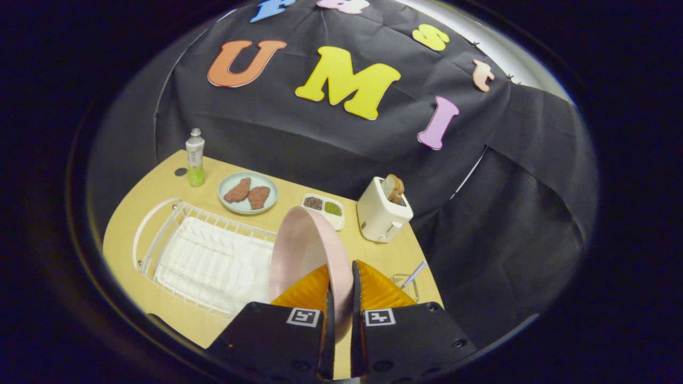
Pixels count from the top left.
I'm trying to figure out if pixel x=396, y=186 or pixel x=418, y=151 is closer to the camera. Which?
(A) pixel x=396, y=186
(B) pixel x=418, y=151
A
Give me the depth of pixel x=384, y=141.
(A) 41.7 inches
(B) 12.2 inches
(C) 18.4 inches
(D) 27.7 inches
D
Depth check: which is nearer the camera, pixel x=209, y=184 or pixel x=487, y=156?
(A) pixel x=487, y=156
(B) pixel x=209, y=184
B
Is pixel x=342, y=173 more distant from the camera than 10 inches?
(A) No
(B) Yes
B
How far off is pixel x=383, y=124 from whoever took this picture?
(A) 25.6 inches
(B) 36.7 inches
A
